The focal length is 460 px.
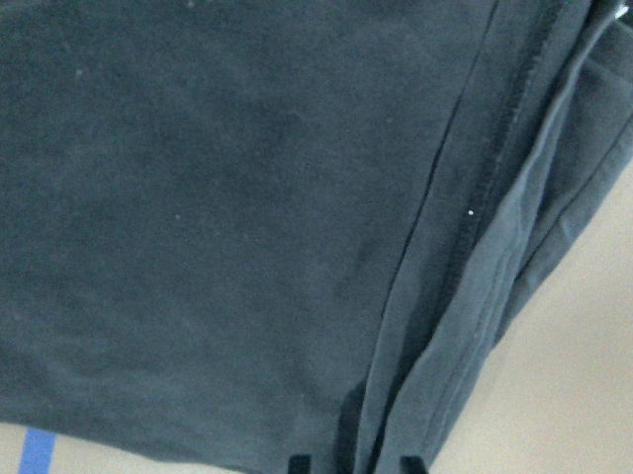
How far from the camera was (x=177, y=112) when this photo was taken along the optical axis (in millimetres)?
147

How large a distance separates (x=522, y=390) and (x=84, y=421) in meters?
0.174

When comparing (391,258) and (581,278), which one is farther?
(581,278)

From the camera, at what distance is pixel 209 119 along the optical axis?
14.8 centimetres

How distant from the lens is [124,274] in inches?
6.16

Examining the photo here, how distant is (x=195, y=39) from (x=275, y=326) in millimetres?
100

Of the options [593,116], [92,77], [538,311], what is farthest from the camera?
[538,311]

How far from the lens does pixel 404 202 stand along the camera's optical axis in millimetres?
161

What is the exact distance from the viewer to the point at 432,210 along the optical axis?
0.160 m

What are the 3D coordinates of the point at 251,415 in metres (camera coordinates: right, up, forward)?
(-0.025, -0.068, 0.172)

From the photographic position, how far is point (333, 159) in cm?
15.4

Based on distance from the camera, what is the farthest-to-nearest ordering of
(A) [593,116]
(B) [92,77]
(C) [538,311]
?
1. (C) [538,311]
2. (A) [593,116]
3. (B) [92,77]

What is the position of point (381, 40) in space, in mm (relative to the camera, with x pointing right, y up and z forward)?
(21, 64, 149)

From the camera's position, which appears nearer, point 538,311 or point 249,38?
point 249,38

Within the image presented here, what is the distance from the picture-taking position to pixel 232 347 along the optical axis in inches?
6.48

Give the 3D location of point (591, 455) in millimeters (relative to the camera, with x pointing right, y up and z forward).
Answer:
(124, -100, 206)

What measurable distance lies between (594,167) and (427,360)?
0.306 feet

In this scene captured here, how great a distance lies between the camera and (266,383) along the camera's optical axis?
169mm

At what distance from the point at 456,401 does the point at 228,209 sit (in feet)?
0.362

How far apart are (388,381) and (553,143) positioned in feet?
0.341

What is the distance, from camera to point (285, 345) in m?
0.166

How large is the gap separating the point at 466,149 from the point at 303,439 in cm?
12.4

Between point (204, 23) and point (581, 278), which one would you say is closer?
point (204, 23)
